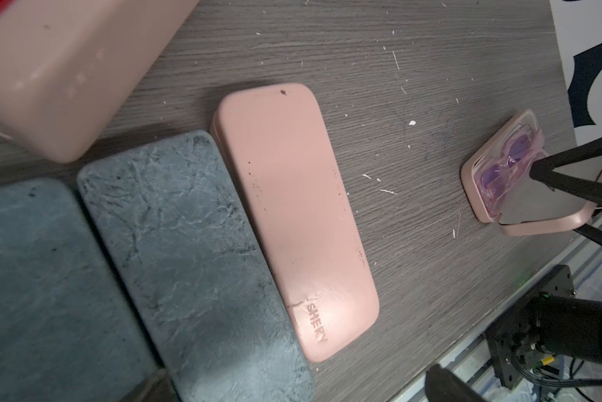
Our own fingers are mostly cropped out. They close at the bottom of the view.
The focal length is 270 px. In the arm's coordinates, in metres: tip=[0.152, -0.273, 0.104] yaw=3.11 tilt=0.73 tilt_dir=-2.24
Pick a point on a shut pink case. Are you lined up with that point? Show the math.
Shut pink case: pixel (294, 217)
Where the gripper would land if it went straight down: (246, 346)
Error right in the picture ≈ 0.029 m
Error up in the picture ≈ 0.066 m
Picture right, in the arm's axes = (cos(yaw), sin(yaw)) = (cos(3.11), sin(3.11)) = (-1.000, 0.032)
Picture up, in the arm's axes = (-sin(yaw), cos(yaw)) = (-0.032, -1.000)
Move = error right × picture right + error up × picture up = 0.029 × (-1.000, 0.032) + 0.066 × (-0.032, -1.000) = (-0.031, -0.065) m
New position = tip + move = (0.152, -0.273) + (-0.031, -0.065) = (0.121, -0.338) m
Distance to move = √((-0.031)² + (-0.065)²) = 0.072 m
Lined up (within 0.02 m)? 0.072 ≥ 0.02, so no
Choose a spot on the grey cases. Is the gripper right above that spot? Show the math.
Grey cases: pixel (193, 272)
Where the gripper would land if it went straight down: (246, 346)
Error right in the picture ≈ -0.027 m
Error up in the picture ≈ 0.037 m
Picture right, in the arm's axes = (cos(yaw), sin(yaw)) = (cos(3.11), sin(3.11)) = (-1.000, 0.032)
Picture up, in the arm's axes = (-sin(yaw), cos(yaw)) = (-0.032, -1.000)
Move = error right × picture right + error up × picture up = -0.027 × (-1.000, 0.032) + 0.037 × (-0.032, -1.000) = (0.026, -0.038) m
New position = tip + move = (0.152, -0.273) + (0.026, -0.038) = (0.178, -0.311) m
Distance to move = √(0.026² + (-0.038)²) = 0.046 m
Lined up (within 0.02 m)? 0.046 ≥ 0.02, so no
